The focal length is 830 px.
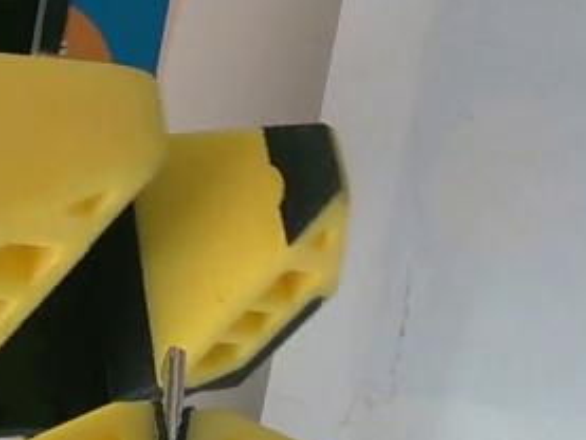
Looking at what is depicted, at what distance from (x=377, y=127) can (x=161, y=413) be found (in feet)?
1.69

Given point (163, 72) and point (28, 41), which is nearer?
point (28, 41)

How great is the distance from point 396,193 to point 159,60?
280 millimetres

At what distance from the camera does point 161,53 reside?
72.1 centimetres

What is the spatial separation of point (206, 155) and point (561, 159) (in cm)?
27.3

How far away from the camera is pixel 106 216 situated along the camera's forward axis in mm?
117

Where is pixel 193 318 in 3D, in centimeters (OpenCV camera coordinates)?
(-2.0, 1.9, 16.7)

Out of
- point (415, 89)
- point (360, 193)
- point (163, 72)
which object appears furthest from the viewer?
point (163, 72)

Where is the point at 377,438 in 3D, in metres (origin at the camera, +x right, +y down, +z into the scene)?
(0.049, 0.132, 0.530)

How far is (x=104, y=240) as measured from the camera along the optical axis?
0.19 m

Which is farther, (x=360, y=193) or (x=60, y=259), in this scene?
(x=360, y=193)

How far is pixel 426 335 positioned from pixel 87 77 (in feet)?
1.32

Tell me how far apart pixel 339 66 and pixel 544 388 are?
0.35 metres

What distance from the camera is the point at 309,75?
0.76 metres

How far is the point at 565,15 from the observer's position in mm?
414

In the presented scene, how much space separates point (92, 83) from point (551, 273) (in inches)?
12.70

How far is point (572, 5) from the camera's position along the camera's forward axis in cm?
41.2

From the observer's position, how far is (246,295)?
159mm

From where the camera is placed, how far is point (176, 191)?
0.18m

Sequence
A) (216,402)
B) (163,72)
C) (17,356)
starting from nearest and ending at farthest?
(17,356) → (163,72) → (216,402)

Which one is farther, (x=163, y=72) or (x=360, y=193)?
(x=163, y=72)

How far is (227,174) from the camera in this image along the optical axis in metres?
0.17

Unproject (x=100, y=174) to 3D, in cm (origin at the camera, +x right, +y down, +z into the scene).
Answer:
(-2.6, -0.6, 11.0)
